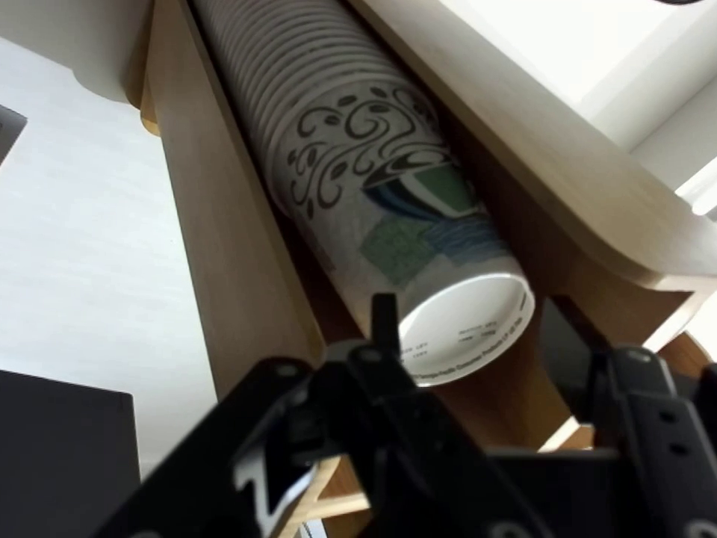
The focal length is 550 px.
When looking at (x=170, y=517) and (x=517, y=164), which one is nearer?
(x=170, y=517)

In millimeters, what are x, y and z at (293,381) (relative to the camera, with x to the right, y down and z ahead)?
(-13, 23, 113)

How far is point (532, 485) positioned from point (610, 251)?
3.11 inches

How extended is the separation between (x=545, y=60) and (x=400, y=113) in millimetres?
546

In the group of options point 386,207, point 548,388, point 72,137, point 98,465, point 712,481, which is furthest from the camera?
point 98,465

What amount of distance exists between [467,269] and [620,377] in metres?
0.08

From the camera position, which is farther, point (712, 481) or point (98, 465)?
point (98, 465)

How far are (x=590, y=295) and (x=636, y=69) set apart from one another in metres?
0.69

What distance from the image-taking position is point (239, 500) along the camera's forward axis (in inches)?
3.43

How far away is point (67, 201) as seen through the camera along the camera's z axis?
57.7 centimetres

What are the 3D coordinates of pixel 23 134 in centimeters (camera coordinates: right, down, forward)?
(-30.9, -12.5, 51.5)

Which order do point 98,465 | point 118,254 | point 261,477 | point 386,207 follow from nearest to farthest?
point 261,477, point 386,207, point 118,254, point 98,465

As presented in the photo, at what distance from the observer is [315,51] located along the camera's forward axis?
0.26 meters

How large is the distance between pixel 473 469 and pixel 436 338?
0.12m

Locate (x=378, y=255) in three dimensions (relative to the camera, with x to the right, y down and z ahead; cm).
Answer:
(0.7, -0.5, 20.3)

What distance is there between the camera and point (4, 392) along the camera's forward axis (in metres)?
0.69

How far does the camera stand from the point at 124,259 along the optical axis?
0.65 meters

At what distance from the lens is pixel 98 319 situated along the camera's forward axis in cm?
70.1

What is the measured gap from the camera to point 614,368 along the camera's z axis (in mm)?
121

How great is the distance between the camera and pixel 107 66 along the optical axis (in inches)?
19.62

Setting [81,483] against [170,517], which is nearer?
[170,517]

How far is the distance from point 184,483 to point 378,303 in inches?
3.14

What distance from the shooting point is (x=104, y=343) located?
73.3 centimetres
